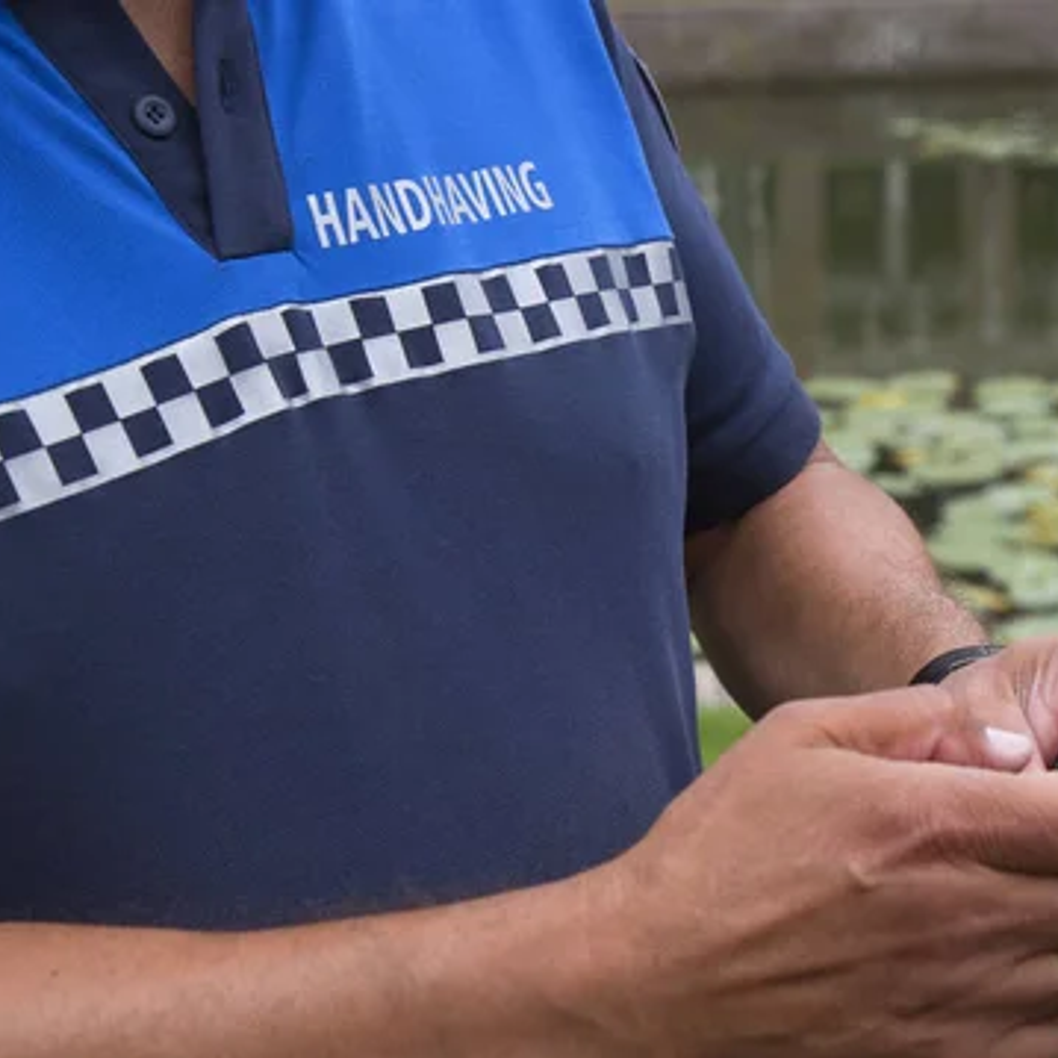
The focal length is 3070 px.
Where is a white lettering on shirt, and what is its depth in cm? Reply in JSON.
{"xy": [425, 204], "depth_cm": 93.3}
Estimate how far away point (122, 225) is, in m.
0.860
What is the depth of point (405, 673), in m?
0.886
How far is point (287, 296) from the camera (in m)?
0.888
